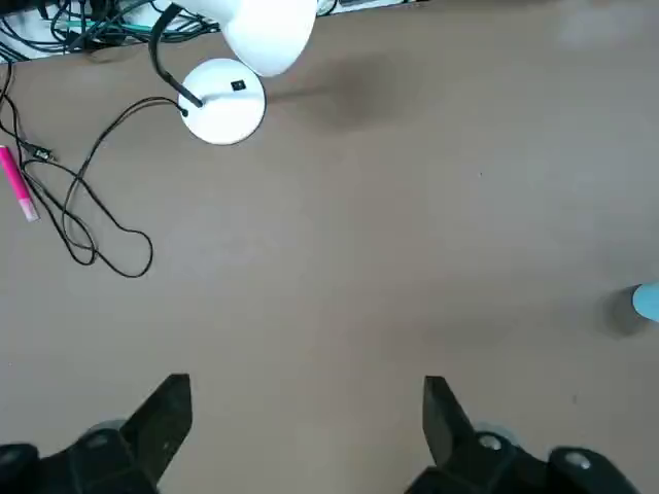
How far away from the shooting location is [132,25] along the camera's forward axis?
0.647 meters

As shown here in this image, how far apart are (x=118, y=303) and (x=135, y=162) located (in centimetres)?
23.4

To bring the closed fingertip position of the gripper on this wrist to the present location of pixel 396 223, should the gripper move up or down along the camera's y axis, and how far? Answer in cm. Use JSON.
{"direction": "up", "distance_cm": 9.8}

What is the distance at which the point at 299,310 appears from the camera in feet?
2.139

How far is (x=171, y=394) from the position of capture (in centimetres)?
12.5

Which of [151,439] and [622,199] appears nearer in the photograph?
[151,439]

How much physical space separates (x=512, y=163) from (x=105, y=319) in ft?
2.347

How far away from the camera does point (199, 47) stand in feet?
2.143

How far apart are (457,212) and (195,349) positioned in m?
0.484

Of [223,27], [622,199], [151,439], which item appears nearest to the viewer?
[151,439]

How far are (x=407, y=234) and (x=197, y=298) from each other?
1.177 feet

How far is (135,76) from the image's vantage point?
655mm

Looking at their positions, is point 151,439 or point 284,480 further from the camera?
point 284,480

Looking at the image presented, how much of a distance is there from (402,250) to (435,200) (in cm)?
9.8

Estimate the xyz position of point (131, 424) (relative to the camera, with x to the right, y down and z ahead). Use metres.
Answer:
(-0.055, 0.047, 0.108)

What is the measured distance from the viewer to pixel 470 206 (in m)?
0.650

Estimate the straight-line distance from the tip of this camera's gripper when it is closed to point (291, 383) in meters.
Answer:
0.525

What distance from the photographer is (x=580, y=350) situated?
648 mm

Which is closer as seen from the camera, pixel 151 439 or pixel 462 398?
pixel 151 439

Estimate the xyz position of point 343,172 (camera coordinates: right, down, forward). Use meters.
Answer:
(0.020, -0.131, 0.652)

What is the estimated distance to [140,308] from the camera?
65.4 cm

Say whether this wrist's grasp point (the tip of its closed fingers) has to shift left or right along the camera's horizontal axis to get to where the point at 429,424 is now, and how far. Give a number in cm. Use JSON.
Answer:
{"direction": "right", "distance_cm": 4.0}

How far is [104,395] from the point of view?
25.75 inches

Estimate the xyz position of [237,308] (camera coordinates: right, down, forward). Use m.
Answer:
(-0.153, 0.091, 0.653)

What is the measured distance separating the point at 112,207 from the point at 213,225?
0.560 ft

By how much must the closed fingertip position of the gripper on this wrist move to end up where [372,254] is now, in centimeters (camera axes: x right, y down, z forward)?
(7.5, -4.7, 49.5)

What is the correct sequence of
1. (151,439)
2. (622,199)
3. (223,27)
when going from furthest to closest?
(622,199)
(223,27)
(151,439)
